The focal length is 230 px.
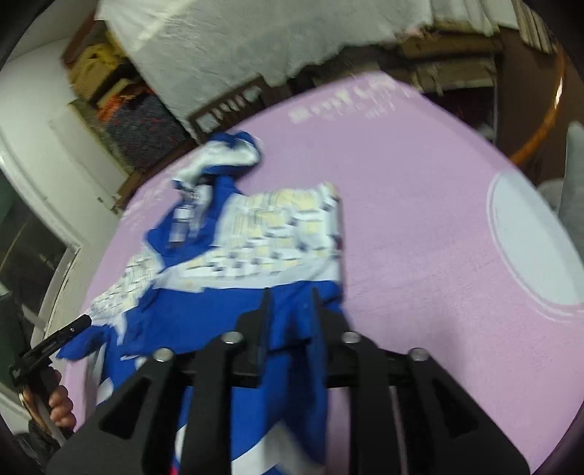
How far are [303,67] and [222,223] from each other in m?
0.953

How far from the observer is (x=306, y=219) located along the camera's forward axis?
0.651ft

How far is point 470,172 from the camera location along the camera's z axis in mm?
167

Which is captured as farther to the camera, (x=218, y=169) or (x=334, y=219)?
(x=218, y=169)

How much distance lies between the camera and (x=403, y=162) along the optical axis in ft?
0.715

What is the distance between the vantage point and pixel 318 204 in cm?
20.1

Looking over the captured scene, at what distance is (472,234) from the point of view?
0.443ft

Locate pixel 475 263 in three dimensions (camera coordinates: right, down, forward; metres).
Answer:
(0.137, 0.018, 0.122)

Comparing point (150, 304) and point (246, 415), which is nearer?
point (246, 415)

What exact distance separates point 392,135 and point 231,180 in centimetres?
24.3

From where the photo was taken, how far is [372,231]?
0.602 ft

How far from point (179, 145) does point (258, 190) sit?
1.234 m

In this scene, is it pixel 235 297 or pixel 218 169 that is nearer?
pixel 235 297

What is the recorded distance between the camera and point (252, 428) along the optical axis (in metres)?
0.110

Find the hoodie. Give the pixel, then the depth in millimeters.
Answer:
(226, 292), 185 millimeters

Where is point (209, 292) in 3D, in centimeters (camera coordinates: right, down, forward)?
(-7.3, 4.8, 19.2)

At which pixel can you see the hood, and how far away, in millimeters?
(226, 154), 338 millimeters

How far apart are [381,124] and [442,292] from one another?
0.265 m

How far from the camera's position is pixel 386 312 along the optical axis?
5.38 inches

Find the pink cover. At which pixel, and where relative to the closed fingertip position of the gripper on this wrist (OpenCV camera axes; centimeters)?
(420,219), offset (11.1, -5.3, 3.8)

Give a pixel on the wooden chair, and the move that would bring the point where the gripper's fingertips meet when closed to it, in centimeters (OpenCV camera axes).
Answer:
(226,106), offset (-25.7, -58.4, 65.4)
